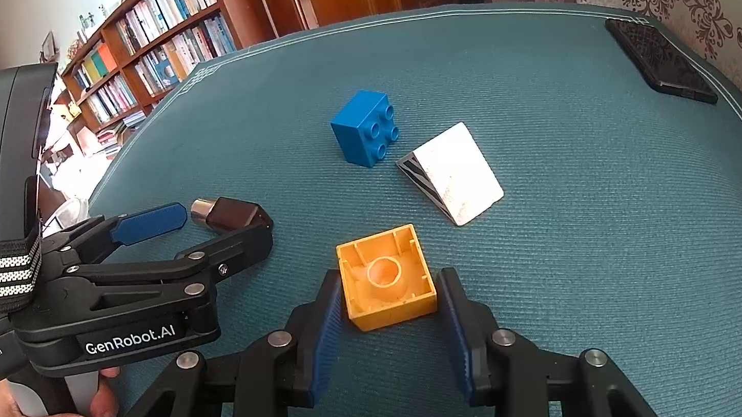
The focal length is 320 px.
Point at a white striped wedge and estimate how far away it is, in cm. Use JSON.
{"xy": [457, 182], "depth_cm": 14.1}
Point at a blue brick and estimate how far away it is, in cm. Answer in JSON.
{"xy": [365, 136], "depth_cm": 16.4}
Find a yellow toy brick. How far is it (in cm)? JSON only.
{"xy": [388, 276], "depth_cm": 11.8}
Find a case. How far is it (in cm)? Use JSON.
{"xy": [229, 212], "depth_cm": 15.7}
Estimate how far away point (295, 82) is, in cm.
29.4
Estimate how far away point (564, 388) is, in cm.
6.2
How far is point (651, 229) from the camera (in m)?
0.110
